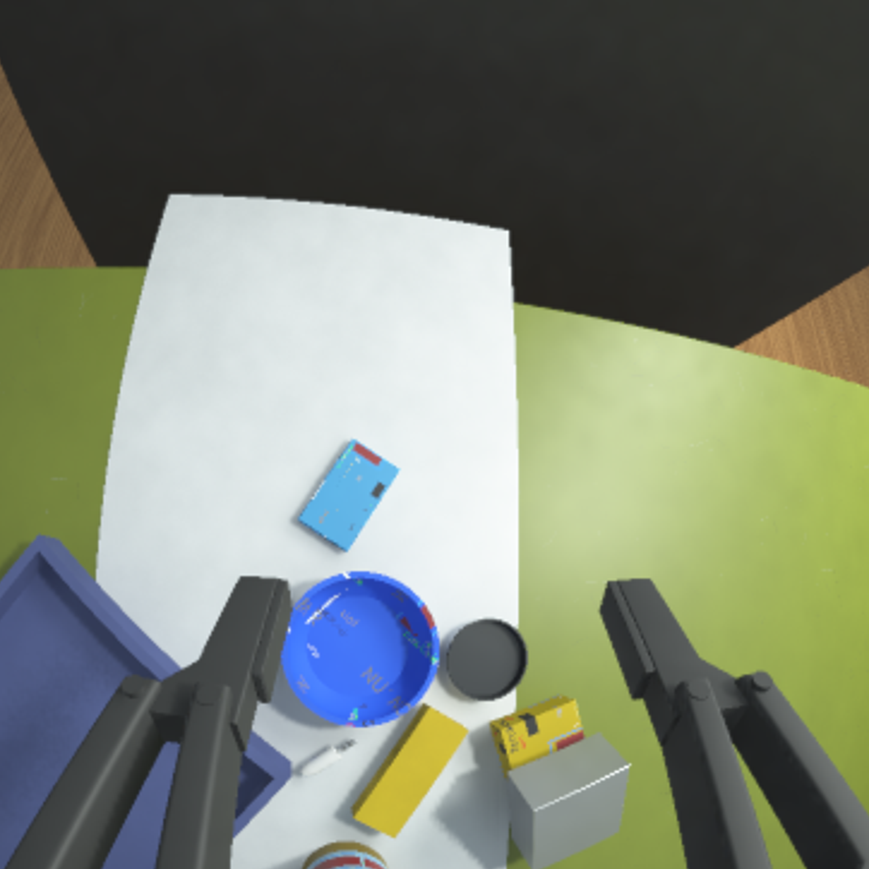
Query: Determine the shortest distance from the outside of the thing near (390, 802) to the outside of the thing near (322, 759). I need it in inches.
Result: 0.9
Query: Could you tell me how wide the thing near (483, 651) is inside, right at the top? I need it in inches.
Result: 2.1
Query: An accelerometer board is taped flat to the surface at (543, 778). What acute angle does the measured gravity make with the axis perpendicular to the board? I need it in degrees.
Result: 63
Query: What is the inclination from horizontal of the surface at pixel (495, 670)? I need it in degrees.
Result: 0
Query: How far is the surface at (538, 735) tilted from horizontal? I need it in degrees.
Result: 0
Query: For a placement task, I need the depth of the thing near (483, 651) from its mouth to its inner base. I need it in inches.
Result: 0.3
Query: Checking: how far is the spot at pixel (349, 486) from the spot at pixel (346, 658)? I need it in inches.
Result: 4.3
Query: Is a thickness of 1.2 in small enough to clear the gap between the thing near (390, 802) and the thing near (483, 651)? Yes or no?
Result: No.
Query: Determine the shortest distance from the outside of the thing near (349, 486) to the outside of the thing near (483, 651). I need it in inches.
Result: 3.4
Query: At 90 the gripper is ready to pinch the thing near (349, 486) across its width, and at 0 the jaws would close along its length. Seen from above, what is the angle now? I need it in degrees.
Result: 59
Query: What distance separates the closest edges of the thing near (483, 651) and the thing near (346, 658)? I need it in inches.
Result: 0.6
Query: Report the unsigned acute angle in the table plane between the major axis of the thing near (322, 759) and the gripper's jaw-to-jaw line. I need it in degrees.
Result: 34
